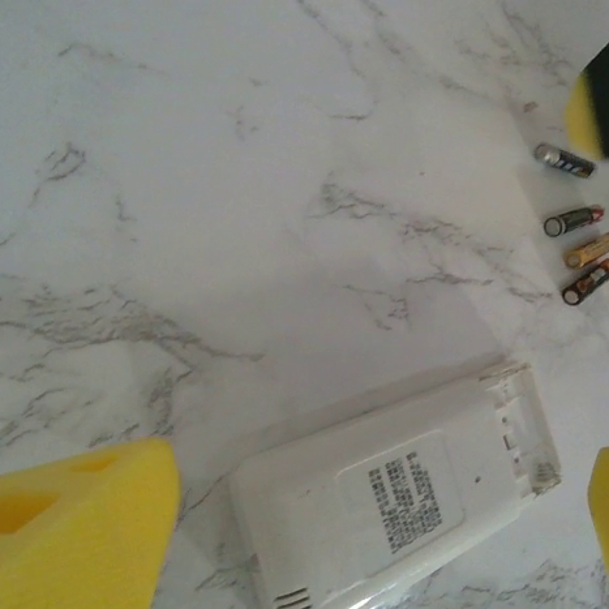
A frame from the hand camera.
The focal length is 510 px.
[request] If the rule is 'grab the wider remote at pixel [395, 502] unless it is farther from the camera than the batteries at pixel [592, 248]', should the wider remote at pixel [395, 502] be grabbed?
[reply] yes
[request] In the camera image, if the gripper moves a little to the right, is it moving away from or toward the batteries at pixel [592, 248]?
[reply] toward
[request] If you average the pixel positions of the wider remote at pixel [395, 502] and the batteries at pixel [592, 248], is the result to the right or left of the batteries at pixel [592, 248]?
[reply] left
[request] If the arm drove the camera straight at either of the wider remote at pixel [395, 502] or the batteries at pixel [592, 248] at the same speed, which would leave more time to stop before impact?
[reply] the batteries
